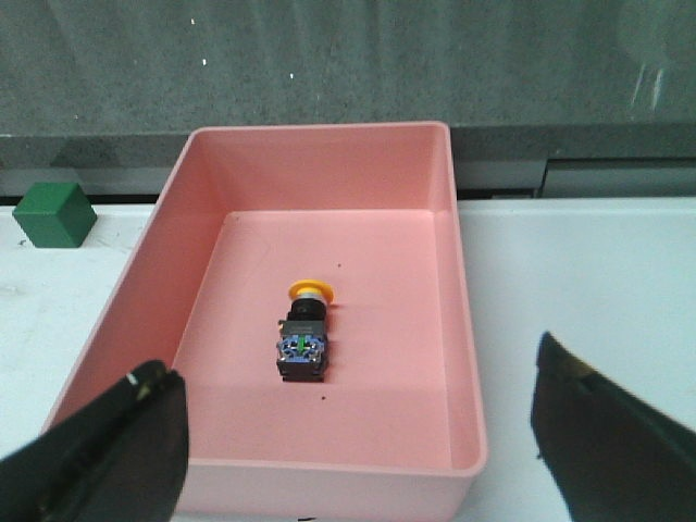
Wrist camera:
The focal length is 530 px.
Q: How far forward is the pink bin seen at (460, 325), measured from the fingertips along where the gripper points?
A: 19.9 centimetres
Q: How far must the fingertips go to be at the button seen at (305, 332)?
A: 29.7 centimetres
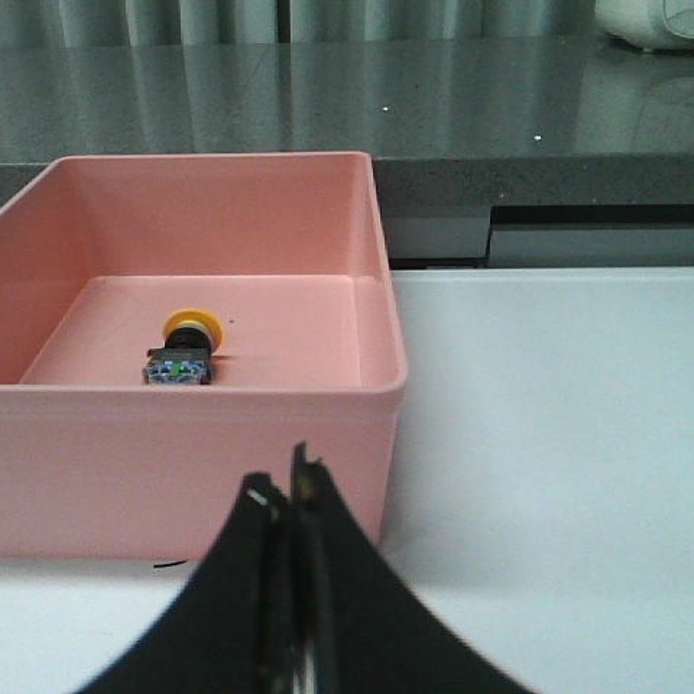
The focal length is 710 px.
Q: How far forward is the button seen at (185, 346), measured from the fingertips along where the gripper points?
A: 30.3 centimetres
